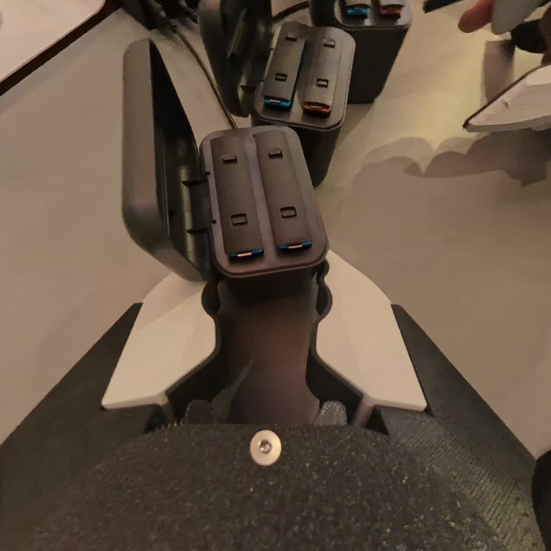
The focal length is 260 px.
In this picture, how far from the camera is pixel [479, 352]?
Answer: 14.2 centimetres
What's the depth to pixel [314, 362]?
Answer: 7.3 centimetres
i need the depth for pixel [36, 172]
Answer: 16.9 centimetres
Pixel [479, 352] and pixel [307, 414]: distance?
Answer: 10.0 centimetres
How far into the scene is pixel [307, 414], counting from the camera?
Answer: 13.1 centimetres
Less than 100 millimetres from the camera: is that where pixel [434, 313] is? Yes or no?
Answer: no
